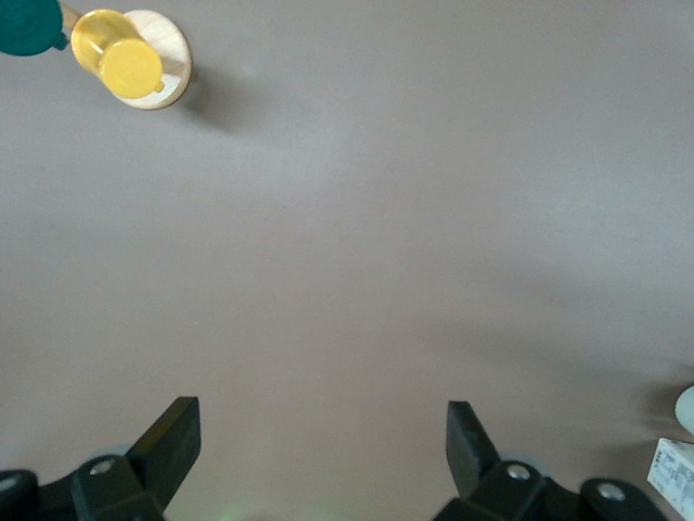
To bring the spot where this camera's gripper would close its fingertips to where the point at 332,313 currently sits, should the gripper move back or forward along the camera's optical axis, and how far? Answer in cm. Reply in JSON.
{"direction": "forward", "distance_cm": 46.2}

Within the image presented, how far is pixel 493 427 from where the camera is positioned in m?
0.629

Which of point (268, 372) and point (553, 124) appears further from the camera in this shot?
point (268, 372)

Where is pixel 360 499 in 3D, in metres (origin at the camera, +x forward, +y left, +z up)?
(0.666, -0.016, -0.374)

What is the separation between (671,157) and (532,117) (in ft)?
0.620

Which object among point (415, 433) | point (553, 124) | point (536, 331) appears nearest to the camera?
point (553, 124)

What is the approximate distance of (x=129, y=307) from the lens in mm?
656

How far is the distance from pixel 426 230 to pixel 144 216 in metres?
0.421

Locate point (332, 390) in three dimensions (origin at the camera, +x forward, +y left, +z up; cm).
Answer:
(64.4, 2.8, -19.2)

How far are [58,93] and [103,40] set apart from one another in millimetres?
238

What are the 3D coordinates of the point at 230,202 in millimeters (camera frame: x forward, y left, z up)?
(617, 176, 92)

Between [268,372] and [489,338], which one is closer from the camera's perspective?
[489,338]

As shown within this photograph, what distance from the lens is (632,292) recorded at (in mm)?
581

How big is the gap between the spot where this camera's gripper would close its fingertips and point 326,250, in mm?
458

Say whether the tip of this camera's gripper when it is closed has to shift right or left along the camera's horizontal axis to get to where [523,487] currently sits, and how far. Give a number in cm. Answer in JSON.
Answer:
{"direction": "right", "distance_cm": 5.1}

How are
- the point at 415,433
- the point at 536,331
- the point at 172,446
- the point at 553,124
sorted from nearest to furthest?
the point at 172,446, the point at 553,124, the point at 536,331, the point at 415,433

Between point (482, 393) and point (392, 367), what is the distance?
0.455ft

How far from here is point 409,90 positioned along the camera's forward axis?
0.570m

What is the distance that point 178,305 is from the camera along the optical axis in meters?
0.648

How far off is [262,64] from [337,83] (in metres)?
0.109

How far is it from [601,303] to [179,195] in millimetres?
628

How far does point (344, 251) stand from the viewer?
611mm

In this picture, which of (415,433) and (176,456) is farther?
(415,433)

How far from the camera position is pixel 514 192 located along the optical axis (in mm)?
577

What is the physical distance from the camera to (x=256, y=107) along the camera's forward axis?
0.593 meters

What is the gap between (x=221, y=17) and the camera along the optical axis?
579 mm

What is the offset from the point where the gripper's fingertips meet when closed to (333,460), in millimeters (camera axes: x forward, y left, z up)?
(497, 16, -246)
